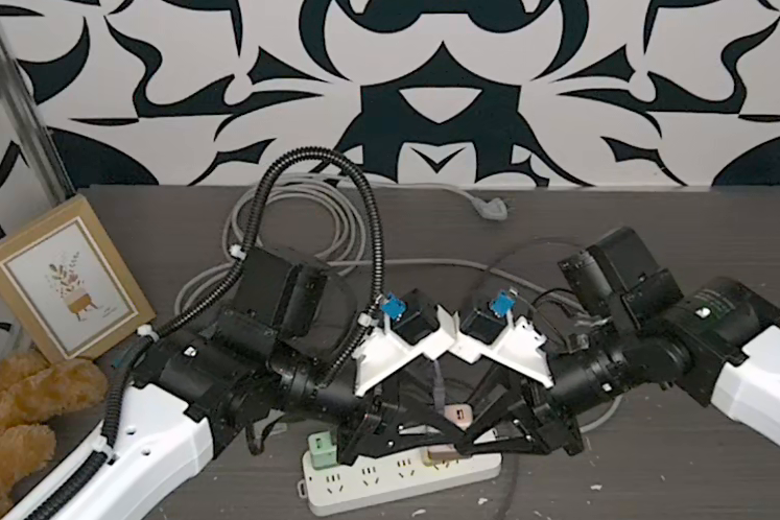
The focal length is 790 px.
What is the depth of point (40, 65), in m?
1.09
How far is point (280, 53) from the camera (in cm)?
108.4
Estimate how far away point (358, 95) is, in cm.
113.5
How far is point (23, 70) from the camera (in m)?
1.09
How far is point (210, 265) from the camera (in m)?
1.11
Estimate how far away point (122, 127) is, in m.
1.18
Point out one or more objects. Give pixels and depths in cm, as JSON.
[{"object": "wooden picture frame", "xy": [62, 277], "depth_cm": 98.6}]
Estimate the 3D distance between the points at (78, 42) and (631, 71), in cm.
75.9
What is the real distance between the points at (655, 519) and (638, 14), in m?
0.64
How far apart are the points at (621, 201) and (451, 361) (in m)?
0.70
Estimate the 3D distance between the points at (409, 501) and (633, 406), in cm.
31.1
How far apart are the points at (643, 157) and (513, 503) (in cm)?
59.6
